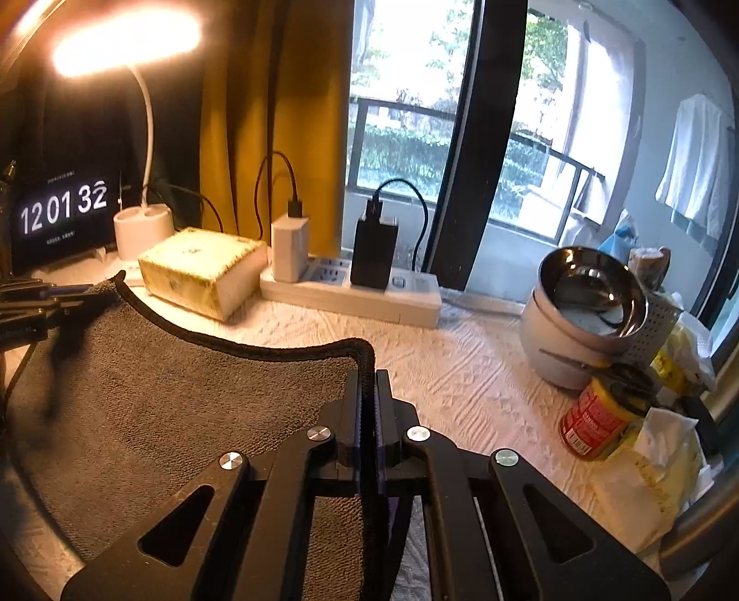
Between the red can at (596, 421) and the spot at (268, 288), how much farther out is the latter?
About 13.6 cm
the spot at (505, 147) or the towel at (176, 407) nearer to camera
The towel at (176, 407)
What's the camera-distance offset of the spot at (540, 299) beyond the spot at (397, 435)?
About 13.3 cm
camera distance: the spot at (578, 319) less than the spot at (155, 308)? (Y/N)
Y
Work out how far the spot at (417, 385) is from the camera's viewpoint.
About 22.0 cm
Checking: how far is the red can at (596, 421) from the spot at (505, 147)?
About 35.3 cm
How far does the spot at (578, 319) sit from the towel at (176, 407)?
About 31.7 cm
